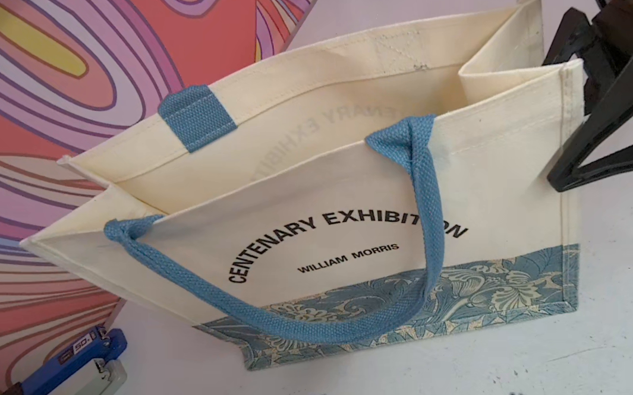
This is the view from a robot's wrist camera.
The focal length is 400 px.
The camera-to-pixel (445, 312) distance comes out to 336 millimetres.
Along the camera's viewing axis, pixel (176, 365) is 504 millimetres out.
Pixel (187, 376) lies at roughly 490 millimetres from the camera.
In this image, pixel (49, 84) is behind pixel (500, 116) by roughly 341 millimetres.
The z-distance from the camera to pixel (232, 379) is 460 millimetres.
